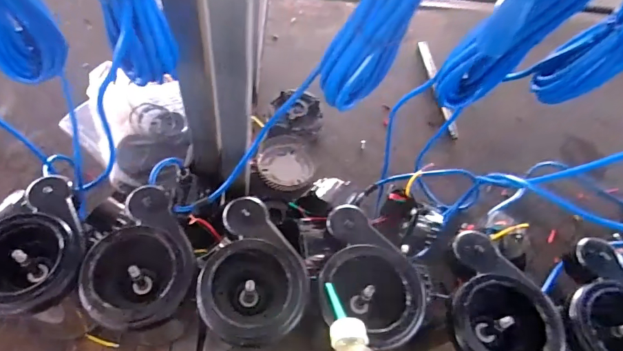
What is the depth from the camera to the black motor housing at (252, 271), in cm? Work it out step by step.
Edges: (252, 196), (252, 346)
True size parallel to the image plane ≈ 17.5 cm
Size in the image = 346 - 196 = 150 px
Focal length ≈ 410 px
Depth = focal length * true size / size in the image = 410 * 17.5 / 150 = 47.8 cm
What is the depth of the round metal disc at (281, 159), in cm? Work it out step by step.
Edges: (255, 164), (315, 164)
True size parallel to the image plane ≈ 11.1 cm
Size in the image = 315 - 255 = 60 px
Depth = focal length * true size / size in the image = 410 * 11.1 / 60 = 75.8 cm
